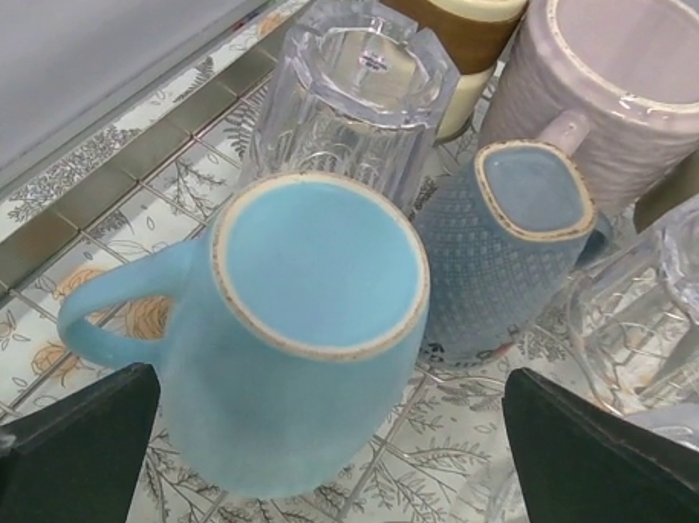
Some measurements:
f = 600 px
Which is at less depth: the spot at pixel (19,428) or the spot at pixel (5,74)?
spot at pixel (19,428)

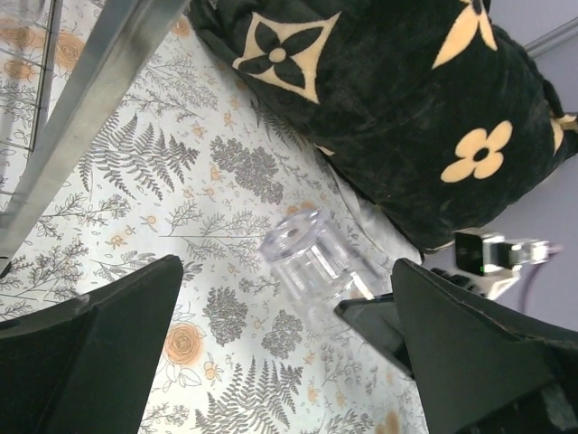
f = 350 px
Which is at less depth: the spot at pixel (105,136) or the spot at pixel (254,275)?
spot at pixel (105,136)

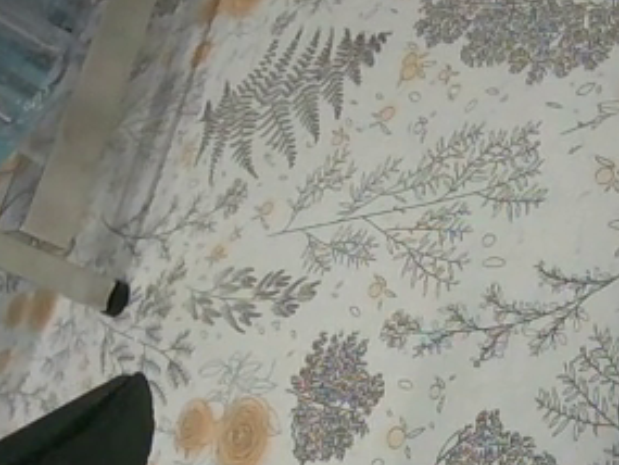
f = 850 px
Which is at less depth: the spot at pixel (203,1) or the spot at pixel (489,440)?
spot at pixel (489,440)

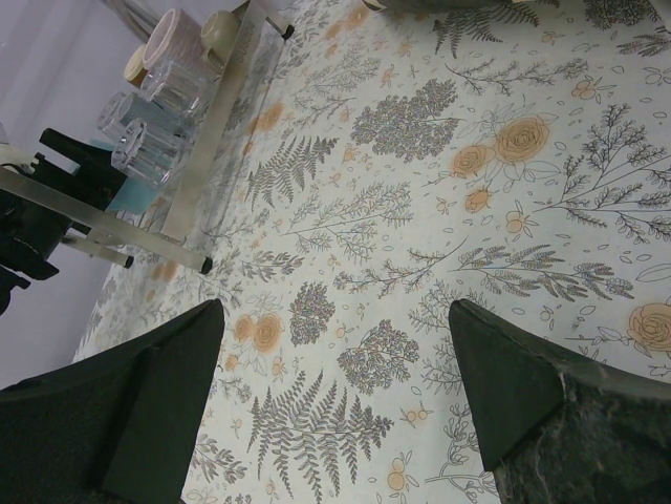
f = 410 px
Which is at less depth: the spot at pixel (261,427) or the spot at pixel (179,333)?
spot at pixel (179,333)

